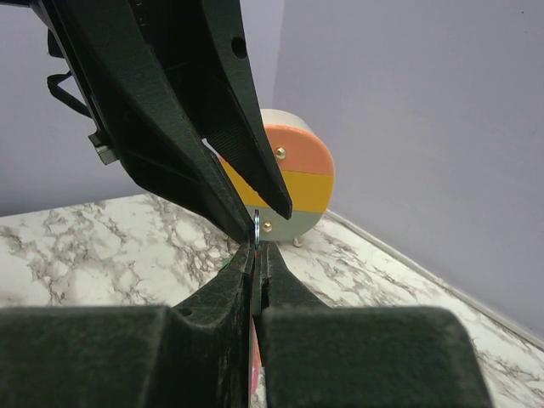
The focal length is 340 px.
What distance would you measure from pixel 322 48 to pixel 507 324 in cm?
71.7

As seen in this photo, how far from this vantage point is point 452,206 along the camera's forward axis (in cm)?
67.0

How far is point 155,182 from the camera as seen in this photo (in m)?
0.173

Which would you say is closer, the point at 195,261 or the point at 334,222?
the point at 195,261

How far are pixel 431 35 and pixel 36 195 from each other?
2.839 feet

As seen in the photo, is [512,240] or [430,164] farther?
[430,164]

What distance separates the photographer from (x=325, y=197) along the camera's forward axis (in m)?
0.654

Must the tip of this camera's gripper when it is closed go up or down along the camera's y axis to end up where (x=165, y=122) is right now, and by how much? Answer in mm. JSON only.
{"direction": "up", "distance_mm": 51}

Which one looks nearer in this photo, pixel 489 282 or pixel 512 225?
pixel 512 225

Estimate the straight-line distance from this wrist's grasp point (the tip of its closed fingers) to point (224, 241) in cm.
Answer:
55.7

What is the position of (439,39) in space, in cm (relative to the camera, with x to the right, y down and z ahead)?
(31.1, -31.2, 62.3)

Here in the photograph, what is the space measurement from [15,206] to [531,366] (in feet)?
3.264

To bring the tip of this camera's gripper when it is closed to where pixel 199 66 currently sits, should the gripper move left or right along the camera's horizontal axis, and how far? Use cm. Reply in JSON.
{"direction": "left", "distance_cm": 2.8}

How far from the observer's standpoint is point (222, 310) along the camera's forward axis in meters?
0.073

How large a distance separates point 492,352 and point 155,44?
645mm

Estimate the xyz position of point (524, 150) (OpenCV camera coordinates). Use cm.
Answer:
(42.4, -9.3, 56.0)

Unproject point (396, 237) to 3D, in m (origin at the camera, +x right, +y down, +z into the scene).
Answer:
(0.288, 0.075, 0.784)

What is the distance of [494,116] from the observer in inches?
22.95

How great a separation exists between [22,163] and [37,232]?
0.510ft

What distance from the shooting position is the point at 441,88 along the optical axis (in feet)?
2.096

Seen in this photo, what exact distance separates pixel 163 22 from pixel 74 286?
1.652ft

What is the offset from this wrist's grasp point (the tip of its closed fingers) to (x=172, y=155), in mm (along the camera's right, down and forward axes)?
(-40, -41, 6)

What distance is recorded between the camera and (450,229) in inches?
26.92

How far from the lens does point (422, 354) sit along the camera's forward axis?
0.031 m

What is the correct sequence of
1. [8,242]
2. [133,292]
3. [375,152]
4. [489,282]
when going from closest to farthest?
[133,292] → [8,242] → [489,282] → [375,152]

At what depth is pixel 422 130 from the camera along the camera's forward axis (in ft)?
2.245

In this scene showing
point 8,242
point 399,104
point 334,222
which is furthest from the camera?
point 334,222
